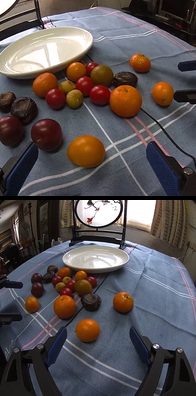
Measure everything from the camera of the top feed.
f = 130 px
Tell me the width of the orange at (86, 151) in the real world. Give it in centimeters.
4.0 cm wide.
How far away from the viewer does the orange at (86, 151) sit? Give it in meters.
Roughly 0.126 m.
